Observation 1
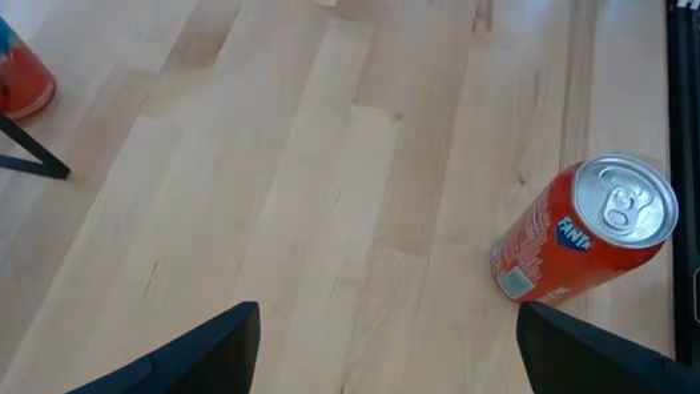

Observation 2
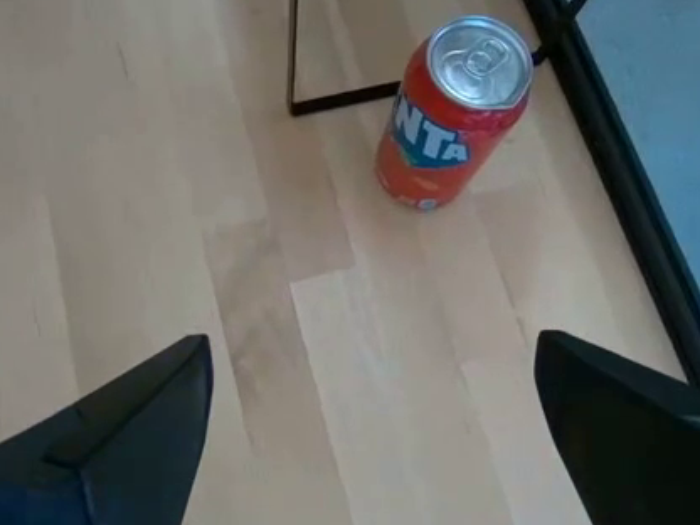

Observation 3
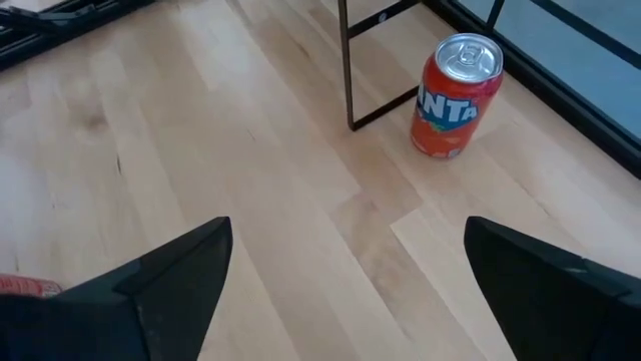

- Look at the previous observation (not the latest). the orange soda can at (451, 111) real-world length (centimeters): 12.3
